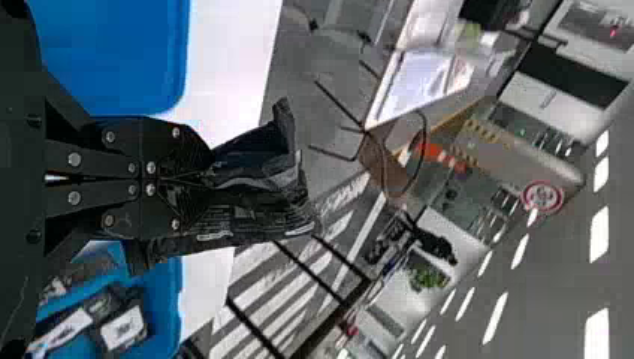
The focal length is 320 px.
In terms of depth, which comes first from the camera: point (296, 296) or point (413, 75)?
[A] point (296, 296)
[B] point (413, 75)
Answer:
B
Work out how far point (582, 310) is from the camera's viewpoint.
[A] 12 feet
[B] 21 feet
[C] 6 feet
Answer:
A
Is the gap between the camera and point (446, 311) smaller than 20 feet?
[A] Yes
[B] No
Answer:
B
I want the one farther from the camera, point (576, 63) or point (597, 181).
[A] point (597, 181)
[B] point (576, 63)
Answer:
B
What's the camera's distance to point (123, 69)?
[A] 4 feet
[B] 7 feet
[C] 2 feet
[D] 1 foot
Answer:
D
How far from point (413, 75) is point (597, 181)?
[A] 44 feet
[B] 22 feet
[C] 89 feet
[D] 180 feet
Answer:
B
